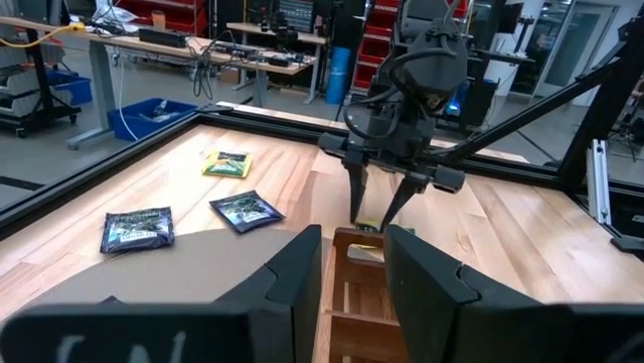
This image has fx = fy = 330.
- Robot: what's my move to the wooden tray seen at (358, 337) in my own frame, on all axes, in metres? Round it.
= right 0.01, down 0.12 and forward 0.08
